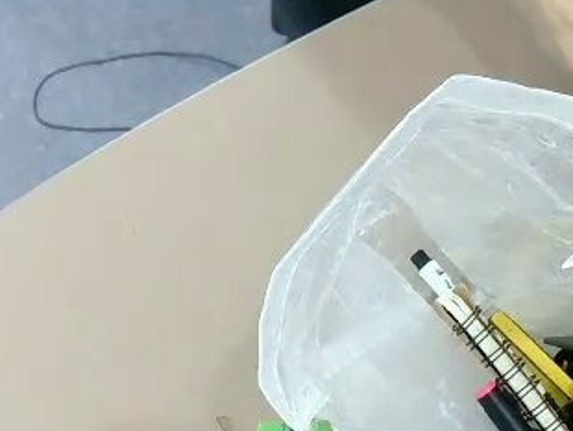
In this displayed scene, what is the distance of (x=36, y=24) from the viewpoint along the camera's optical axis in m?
1.57

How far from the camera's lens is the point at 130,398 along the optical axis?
369 mm

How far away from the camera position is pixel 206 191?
0.41 meters

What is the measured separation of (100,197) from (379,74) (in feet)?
0.64

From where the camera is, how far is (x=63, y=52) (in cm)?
153.6

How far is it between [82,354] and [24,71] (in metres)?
1.33

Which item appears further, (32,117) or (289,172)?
(32,117)

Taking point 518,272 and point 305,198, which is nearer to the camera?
point 518,272

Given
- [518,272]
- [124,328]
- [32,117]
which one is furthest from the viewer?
[32,117]

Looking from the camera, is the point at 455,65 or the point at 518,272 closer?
the point at 518,272

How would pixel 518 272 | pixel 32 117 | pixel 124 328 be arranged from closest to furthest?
1. pixel 518 272
2. pixel 124 328
3. pixel 32 117

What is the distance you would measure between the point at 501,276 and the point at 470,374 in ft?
0.13

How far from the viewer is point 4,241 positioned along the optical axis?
0.41 meters

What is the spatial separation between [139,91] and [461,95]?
54.00 inches

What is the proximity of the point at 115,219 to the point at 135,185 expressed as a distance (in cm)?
2.4

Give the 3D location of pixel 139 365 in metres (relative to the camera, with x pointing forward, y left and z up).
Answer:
(0.375, 0.086, -0.085)

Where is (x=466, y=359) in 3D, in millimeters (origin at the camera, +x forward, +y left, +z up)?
(247, -69, -55)

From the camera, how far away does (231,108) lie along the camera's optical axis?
1.393ft

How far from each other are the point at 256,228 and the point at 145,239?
6.8 cm

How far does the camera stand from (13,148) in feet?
4.80

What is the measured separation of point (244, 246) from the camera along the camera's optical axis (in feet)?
1.29

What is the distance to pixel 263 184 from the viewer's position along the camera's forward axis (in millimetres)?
407

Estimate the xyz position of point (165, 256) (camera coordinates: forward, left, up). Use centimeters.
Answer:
(39.5, 7.2, -2.3)
